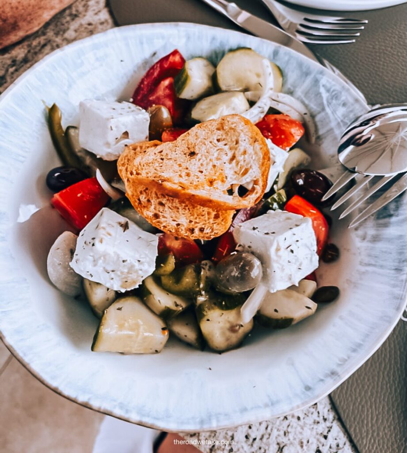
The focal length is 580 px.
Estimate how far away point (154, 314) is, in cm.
33.6
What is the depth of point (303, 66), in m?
0.376
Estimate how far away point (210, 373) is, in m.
0.326
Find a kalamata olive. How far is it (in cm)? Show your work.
Location: (238, 273)
Endpoints: (215, 281), (260, 264)
Size in the image = √((260 - 215)² + (281 - 264)²) = 48 px
True size ≈ 2.7 cm
Depth = focal length · true size / size in the image = 580 · 2.7 / 48 = 32.6 cm
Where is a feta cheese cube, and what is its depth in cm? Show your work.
Location: (114, 251)
Endpoints: (76, 241), (154, 263)
Size in the image = √((154 - 76)² + (263 - 241)²) = 81 px
True size ≈ 4.5 cm
Depth = focal length · true size / size in the image = 580 · 4.5 / 81 = 32.2 cm
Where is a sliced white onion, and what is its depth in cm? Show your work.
Location: (264, 97)
Endpoints: (254, 124), (269, 61)
Size in the image = √((269 - 254)² + (124 - 61)²) = 65 px
True size ≈ 4.0 cm
Depth = focal length · true size / size in the image = 580 · 4.0 / 65 = 35.7 cm
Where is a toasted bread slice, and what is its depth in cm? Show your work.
Location: (204, 165)
Endpoints: (119, 169), (270, 161)
Size in the image = √((270 - 119)² + (169 - 161)²) = 151 px
True size ≈ 8.7 cm
Depth = focal length · true size / size in the image = 580 · 8.7 / 151 = 33.4 cm
